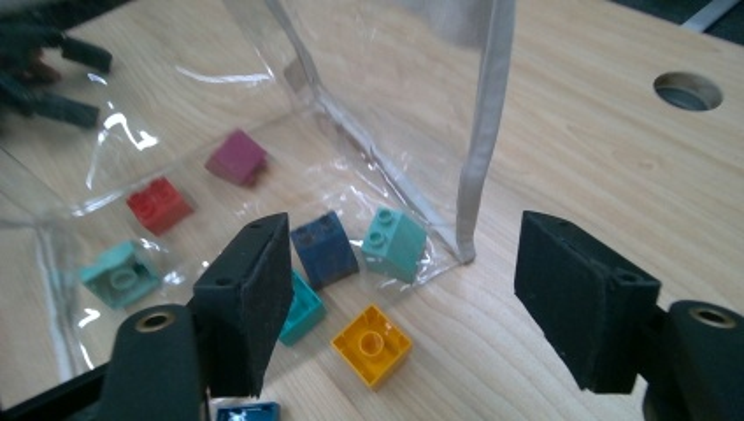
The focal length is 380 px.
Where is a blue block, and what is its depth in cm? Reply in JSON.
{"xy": [318, 237], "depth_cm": 23.0}
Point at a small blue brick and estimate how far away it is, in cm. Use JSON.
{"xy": [393, 244], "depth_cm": 22.4}
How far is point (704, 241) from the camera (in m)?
0.239
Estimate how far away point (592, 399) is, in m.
0.198
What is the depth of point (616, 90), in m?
0.318
